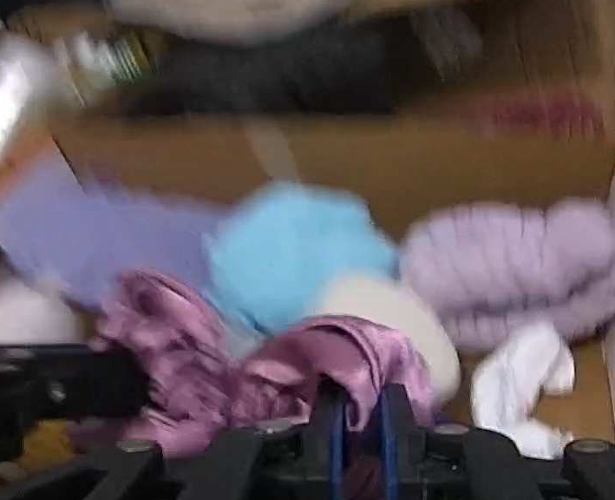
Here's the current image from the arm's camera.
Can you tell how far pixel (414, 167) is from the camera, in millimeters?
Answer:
It's about 310 mm away.
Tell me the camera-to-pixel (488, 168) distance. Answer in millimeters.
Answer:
Roughly 299 mm.
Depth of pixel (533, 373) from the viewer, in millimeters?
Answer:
I'd say 235 mm.
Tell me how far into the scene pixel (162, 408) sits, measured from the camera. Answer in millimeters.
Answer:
Depth: 184 mm.
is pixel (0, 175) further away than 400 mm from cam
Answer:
nope
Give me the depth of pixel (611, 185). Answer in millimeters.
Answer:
It's about 279 mm away.
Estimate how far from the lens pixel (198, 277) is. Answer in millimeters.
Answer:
Maybe 298 mm.
